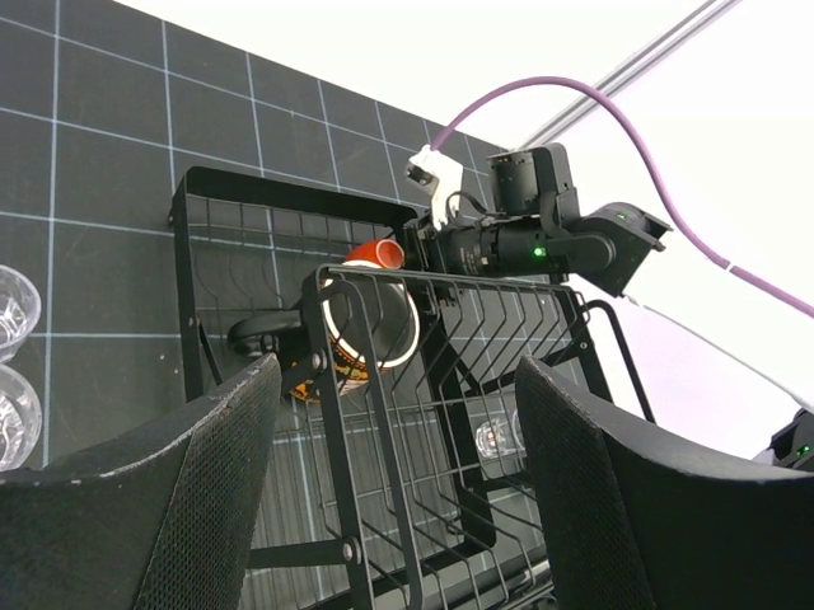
Prompt: Is the target, the orange cup, left or right of where the fingers are?
Response: Left.

Prompt: how far is the orange cup in front of gripper along the direction its pointing
A rough figure will do. Don't use digits.
Response: Eleven inches.

